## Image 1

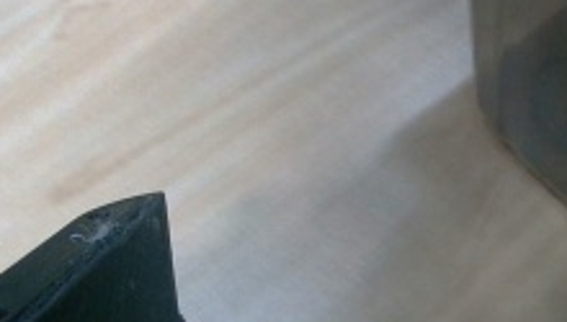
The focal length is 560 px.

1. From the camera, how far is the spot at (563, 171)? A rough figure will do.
14 centimetres
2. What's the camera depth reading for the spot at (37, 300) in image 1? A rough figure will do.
7 centimetres
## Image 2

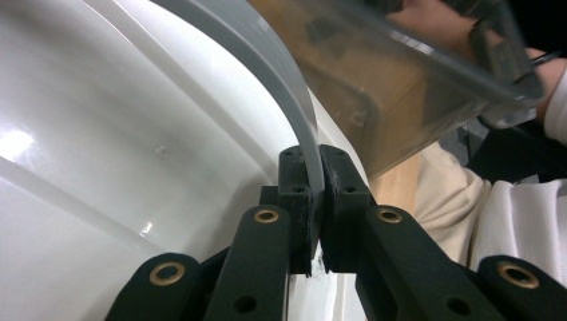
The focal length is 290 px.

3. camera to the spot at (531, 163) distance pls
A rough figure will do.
43 centimetres
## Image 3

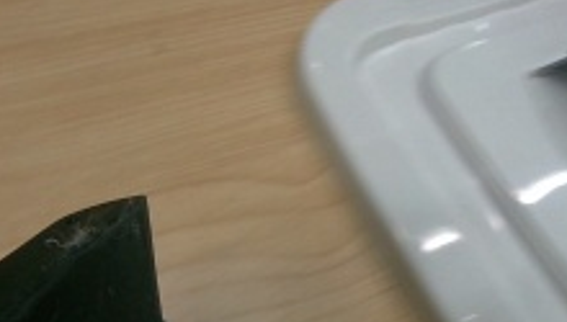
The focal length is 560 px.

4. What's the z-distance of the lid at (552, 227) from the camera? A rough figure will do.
16 centimetres
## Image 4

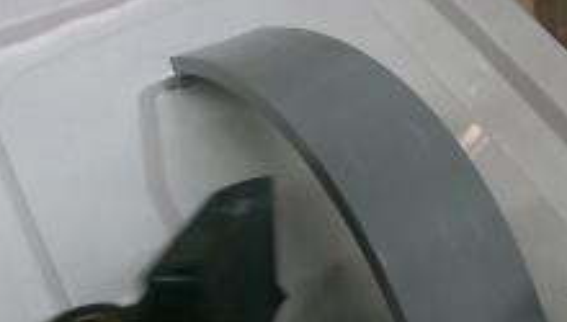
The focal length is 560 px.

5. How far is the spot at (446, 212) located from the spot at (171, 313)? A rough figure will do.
4 centimetres
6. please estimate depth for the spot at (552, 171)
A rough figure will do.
14 centimetres
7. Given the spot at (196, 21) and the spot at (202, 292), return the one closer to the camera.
the spot at (202, 292)
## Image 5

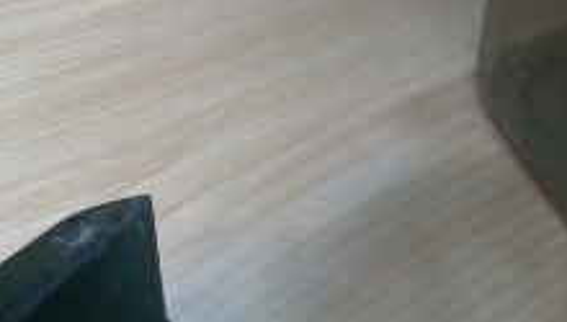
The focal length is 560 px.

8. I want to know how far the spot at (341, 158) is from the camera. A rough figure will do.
16 centimetres
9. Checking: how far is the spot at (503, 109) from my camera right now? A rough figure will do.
15 centimetres
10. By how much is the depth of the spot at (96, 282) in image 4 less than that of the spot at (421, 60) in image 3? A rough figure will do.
7 centimetres
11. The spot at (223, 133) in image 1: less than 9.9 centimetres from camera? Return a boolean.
false
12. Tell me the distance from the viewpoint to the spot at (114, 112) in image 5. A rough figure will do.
17 centimetres
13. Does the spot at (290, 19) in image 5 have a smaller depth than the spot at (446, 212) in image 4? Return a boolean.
false
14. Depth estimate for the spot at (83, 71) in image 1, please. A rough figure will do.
20 centimetres
